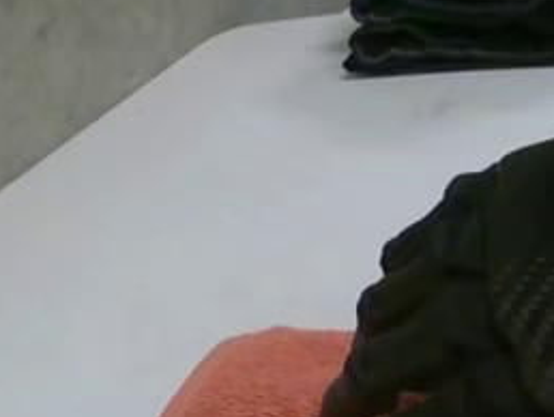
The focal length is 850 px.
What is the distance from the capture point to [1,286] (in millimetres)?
580

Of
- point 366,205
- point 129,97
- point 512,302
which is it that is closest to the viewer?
point 512,302

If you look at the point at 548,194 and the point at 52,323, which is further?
the point at 52,323

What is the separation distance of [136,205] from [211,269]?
0.457 feet

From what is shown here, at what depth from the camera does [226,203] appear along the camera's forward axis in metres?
0.576

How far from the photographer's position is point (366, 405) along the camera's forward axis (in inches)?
10.53

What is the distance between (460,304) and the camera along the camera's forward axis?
0.240 m

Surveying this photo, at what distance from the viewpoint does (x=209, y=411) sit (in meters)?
0.327

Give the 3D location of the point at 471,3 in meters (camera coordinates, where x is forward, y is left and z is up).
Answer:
(0.600, -0.139, 0.147)

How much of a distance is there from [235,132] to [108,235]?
0.148m

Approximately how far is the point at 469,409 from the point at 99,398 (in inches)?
9.93

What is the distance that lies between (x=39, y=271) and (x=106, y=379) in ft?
0.523

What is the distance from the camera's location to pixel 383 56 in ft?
2.177

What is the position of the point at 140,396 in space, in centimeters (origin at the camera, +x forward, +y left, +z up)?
(42.5, 6.7, -9.1)

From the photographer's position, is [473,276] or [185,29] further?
[185,29]

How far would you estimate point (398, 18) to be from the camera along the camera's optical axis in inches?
25.08

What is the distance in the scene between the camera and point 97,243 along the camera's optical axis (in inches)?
23.22

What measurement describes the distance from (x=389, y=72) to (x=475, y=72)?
0.074 metres

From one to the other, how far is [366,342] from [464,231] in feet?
0.158

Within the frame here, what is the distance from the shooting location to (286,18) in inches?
43.18

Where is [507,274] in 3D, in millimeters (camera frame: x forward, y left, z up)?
(227, -59, -16)

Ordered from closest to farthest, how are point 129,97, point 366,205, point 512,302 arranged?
point 512,302, point 366,205, point 129,97

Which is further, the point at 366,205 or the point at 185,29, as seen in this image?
the point at 185,29
